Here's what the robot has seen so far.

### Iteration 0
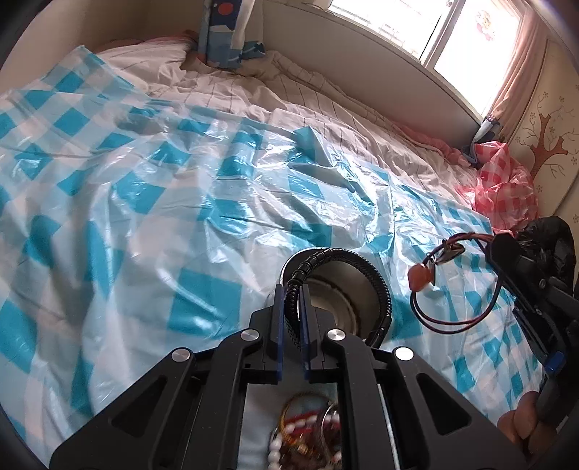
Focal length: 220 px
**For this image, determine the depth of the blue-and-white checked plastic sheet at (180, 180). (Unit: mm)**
255 millimetres

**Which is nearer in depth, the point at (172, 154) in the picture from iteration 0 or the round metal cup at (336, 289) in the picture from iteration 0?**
the round metal cup at (336, 289) in the picture from iteration 0


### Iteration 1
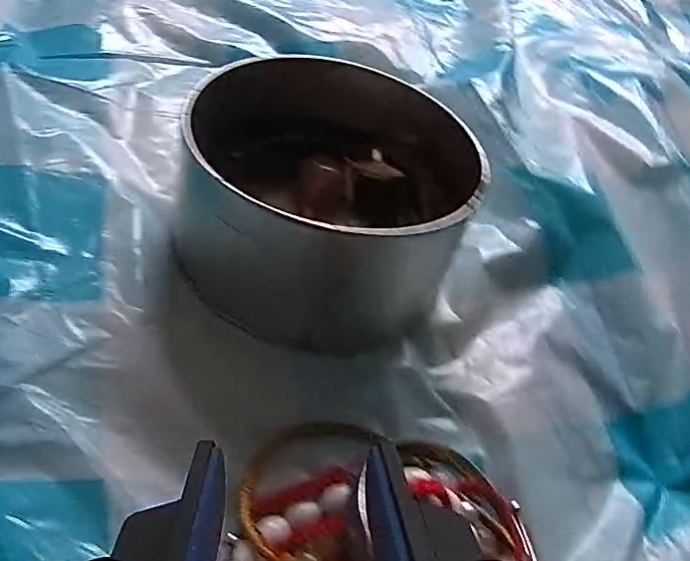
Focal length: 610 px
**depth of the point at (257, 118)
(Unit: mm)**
218 millimetres

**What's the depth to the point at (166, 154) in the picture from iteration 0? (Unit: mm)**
286 millimetres

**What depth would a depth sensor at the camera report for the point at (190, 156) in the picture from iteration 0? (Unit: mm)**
307 millimetres

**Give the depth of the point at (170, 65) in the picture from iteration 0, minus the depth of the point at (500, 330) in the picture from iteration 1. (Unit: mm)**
222 millimetres

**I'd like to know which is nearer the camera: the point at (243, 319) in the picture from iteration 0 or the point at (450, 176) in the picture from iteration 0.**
the point at (243, 319) in the picture from iteration 0

